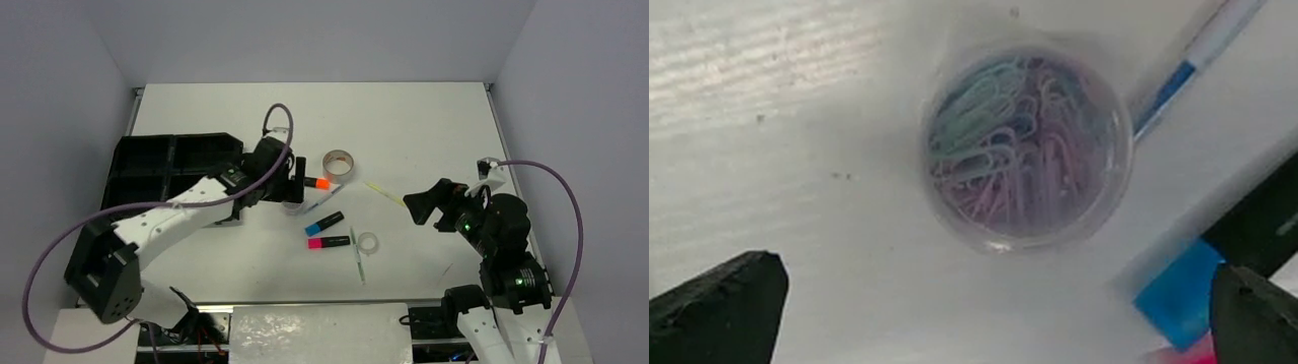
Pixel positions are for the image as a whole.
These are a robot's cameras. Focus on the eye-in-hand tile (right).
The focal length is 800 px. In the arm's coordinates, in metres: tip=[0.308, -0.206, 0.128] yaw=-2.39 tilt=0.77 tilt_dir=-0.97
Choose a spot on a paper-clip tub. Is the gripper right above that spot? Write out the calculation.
Paper-clip tub: pixel (1024, 148)
Spot straight below the gripper: (963, 214)
Offset right in the image ≈ 0.017 m
Offset up in the image ≈ 0.018 m
Image right, in the arm's axes = (cos(yaw), sin(yaw)) = (cos(-2.39), sin(-2.39)) = (-0.731, -0.683)
Image up, in the arm's axes = (-sin(yaw), cos(yaw)) = (0.683, -0.731)
Move = offset right * image right + offset up * image up = 0.017 * (-0.731, -0.683) + 0.018 * (0.683, -0.731) = (0.000, -0.025) m
New position = tip + move = (0.308, -0.206) + (0.000, -0.025) = (0.308, -0.231) m
Distance to move = sqrt(0.000^2 + (-0.025)^2) = 0.025 m
Lined up (within 0.02 m)? 0.025 >= 0.02, so no
